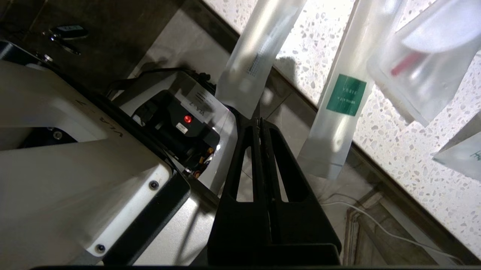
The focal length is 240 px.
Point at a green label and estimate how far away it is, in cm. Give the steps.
Location: (348, 92)
Endpoints: (340, 112), (352, 77)
Size in the image = √((352 − 340)² + (112 − 77)²) = 37 px
Actual size ≈ 2.8 cm
Depth = focal length × actual size ÷ size in the image = 240 × 2.8 ÷ 37 = 18.2 cm
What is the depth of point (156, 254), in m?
0.281
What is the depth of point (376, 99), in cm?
20.2
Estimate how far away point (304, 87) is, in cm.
20.5
